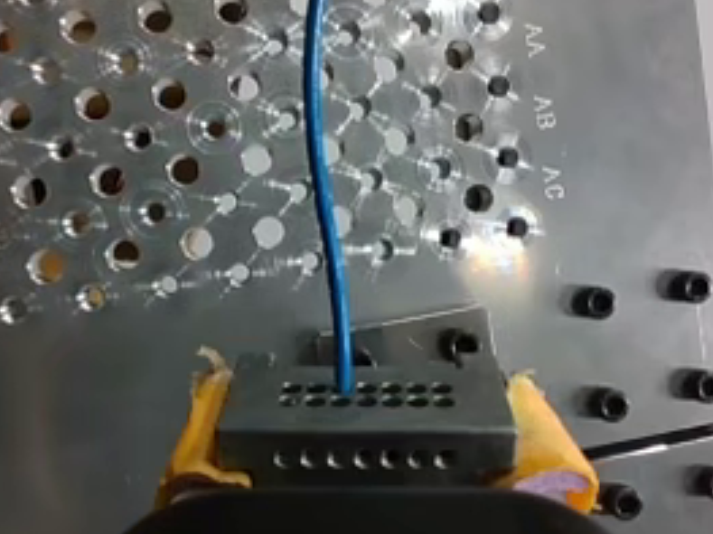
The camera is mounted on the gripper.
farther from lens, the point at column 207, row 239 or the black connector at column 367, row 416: The point at column 207, row 239.
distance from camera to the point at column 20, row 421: 21.7 cm.
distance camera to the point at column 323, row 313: 22.8 cm.
